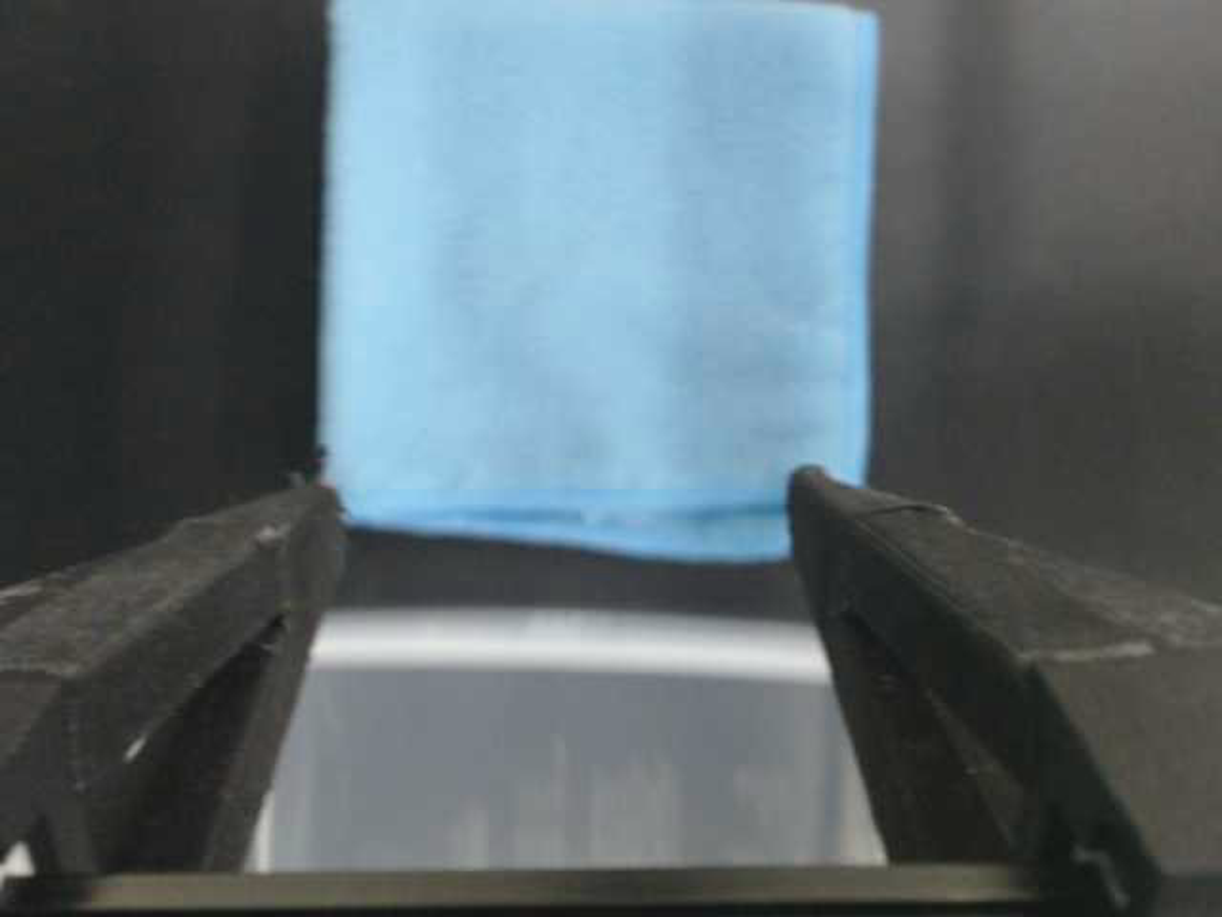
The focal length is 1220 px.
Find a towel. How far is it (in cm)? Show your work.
Location: (596, 209)
Edges: (325, 271), (865, 283)
Apparent size = √((865 − 325)² + (283 − 271)²) = 540 px
Physical size ≈ 14.7 cm
Depth = focal length × physical size ÷ apparent size = 1220 × 14.7 ÷ 540 = 33.2 cm
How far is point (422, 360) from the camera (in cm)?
32.5
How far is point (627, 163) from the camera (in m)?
0.325
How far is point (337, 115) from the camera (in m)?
0.329
